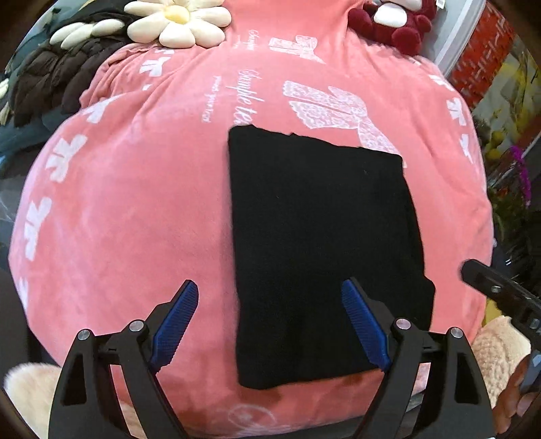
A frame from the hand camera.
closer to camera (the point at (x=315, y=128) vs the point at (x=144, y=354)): point at (x=144, y=354)
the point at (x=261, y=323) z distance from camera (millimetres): 157
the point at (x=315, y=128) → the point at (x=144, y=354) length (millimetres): 329
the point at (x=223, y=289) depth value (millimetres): 177
